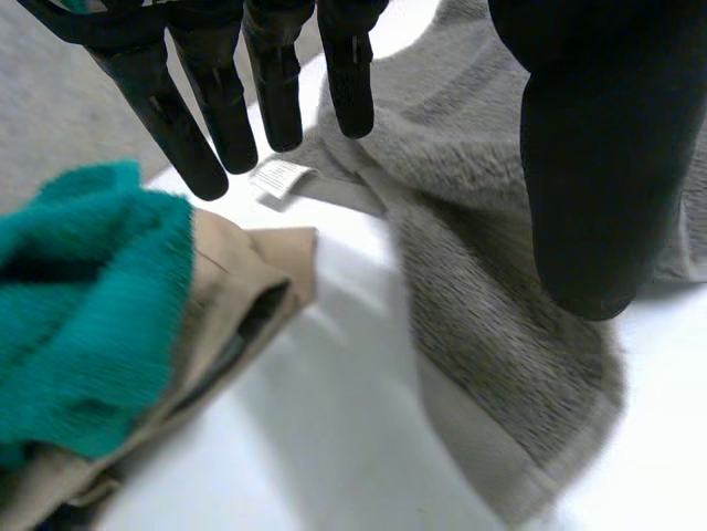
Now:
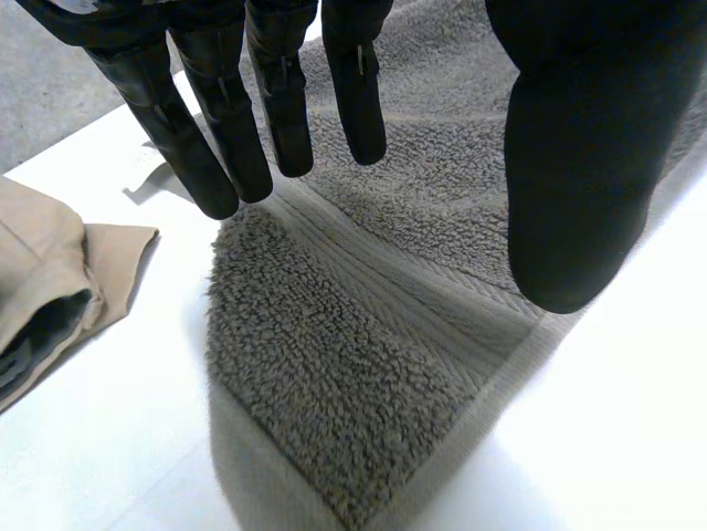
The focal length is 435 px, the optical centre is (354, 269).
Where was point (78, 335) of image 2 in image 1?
[281, 320]
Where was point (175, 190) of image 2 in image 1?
[314, 196]
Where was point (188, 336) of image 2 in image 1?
[383, 312]
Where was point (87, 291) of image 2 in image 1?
[288, 279]
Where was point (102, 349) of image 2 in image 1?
[303, 329]
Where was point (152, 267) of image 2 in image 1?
[323, 260]
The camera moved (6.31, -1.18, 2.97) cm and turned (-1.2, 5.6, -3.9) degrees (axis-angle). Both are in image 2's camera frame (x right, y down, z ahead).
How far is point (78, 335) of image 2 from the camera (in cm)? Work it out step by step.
In image 1: (281, 320)
Lens distortion: small
With the camera's turn undone = (281, 320) rotated by (1.2, -5.6, 3.9) degrees = (234, 305)
Shift in x = 234 - 78 = 156 px
Pixels from centre = 234 - 354 = -120 px
Depth = (focal length * move right - pixels from centre * move ahead) / shift = (435 * 6.31 - (-120) * 2.97) / 156 = (2744.85 - (-356.4)) / 156 = 3101.25 / 156 = 19.9 cm
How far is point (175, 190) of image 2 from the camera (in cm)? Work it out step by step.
In image 1: (314, 196)
Lens distortion: small
With the camera's turn undone = (314, 196) rotated by (1.2, -5.6, 3.9) degrees = (276, 181)
Shift in x = 276 - 175 = 101 px
Pixels from centre = 276 - 354 = -78 px
Depth = (focal length * move right - pixels from centre * move ahead) / shift = (435 * 6.31 - (-78) * 2.97) / 101 = (2744.85 - (-231.66)) / 101 = 2976.51 / 101 = 29.5 cm
